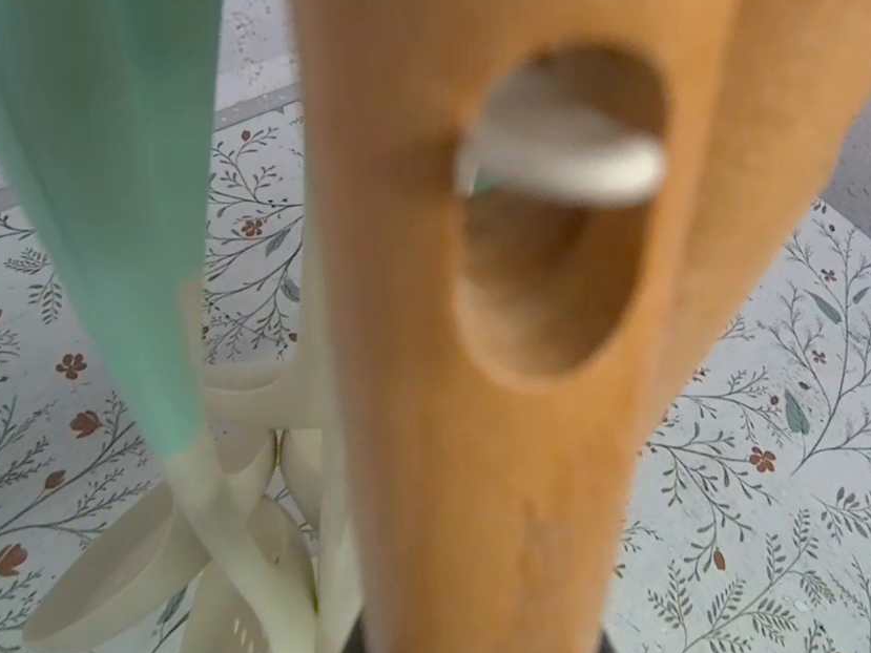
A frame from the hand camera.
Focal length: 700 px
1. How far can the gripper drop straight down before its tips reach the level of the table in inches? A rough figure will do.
The drop is 13 inches.
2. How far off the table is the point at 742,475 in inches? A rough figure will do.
Its height is 0 inches.
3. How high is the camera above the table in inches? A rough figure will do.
It's 17 inches up.
